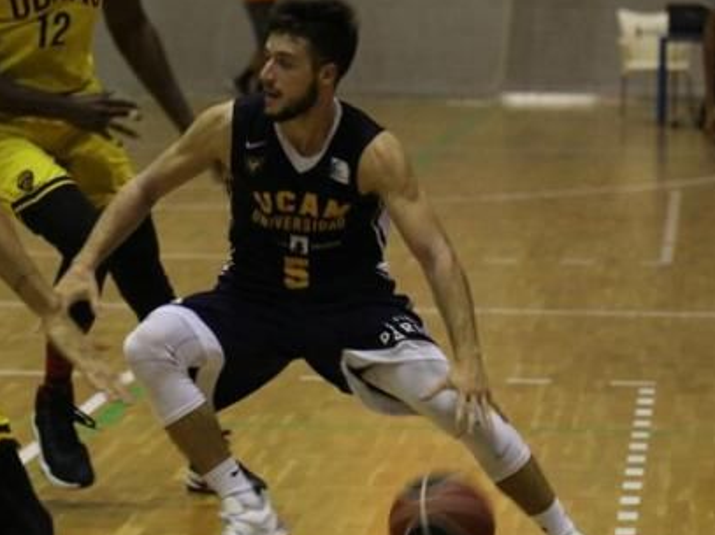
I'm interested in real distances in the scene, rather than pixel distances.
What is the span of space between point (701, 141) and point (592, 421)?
12.4 m

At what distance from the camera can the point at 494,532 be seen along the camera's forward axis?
609 cm

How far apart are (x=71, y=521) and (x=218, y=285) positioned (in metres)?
1.04

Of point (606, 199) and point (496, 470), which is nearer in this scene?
point (496, 470)

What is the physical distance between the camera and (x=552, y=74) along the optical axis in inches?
981

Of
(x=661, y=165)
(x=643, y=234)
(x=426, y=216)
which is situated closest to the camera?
(x=426, y=216)

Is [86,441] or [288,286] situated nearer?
[288,286]

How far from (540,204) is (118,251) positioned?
28.4 ft

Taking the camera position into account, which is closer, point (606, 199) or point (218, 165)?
point (218, 165)

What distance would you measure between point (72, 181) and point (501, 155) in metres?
12.1

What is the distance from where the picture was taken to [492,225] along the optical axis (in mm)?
14362

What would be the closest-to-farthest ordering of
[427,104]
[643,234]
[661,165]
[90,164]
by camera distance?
1. [90,164]
2. [643,234]
3. [661,165]
4. [427,104]

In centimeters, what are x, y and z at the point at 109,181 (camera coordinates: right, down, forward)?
(-80, -28, 746)

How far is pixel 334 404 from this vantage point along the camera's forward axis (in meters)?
8.85

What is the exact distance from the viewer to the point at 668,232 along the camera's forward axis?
1410 cm

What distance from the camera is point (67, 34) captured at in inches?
287

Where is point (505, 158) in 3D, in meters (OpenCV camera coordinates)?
(1.19, -0.88, 18.71)

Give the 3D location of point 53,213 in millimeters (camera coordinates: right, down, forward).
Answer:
(-915, -164, 6982)

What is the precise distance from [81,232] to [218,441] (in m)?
1.03

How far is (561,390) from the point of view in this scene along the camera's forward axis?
360 inches

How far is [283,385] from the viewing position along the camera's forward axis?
928 cm

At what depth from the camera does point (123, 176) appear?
7442mm

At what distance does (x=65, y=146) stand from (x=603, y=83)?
58.5 ft
